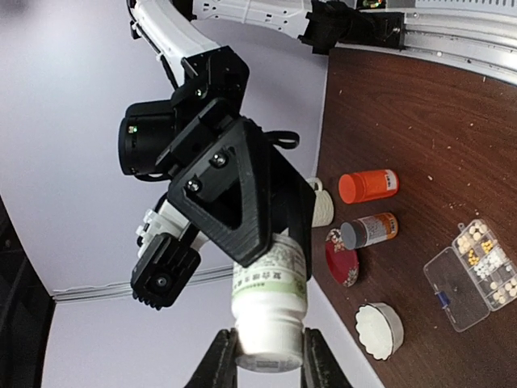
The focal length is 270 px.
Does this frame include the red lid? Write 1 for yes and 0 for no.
1
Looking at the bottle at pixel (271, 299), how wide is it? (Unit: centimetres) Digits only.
2.8
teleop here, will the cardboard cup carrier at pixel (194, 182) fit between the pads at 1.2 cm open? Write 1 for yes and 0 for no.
no cardboard cup carrier visible
